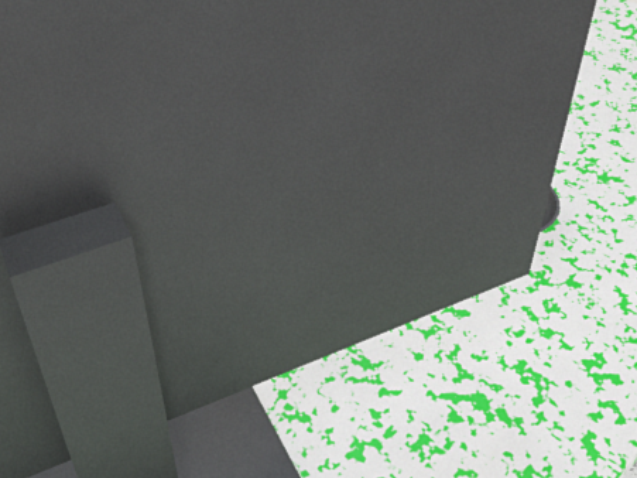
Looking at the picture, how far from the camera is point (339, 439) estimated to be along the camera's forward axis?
641mm

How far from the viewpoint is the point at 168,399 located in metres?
0.53

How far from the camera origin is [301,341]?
1.814 feet

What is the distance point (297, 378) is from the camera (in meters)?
0.68

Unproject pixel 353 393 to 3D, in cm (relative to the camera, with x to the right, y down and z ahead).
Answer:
(2.6, 11.5, 66.8)

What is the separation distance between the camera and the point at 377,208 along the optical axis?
0.50 meters

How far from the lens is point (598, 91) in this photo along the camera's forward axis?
933 mm

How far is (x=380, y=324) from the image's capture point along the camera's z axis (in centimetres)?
58.2

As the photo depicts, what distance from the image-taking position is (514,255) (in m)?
0.60

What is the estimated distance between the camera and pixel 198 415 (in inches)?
25.24
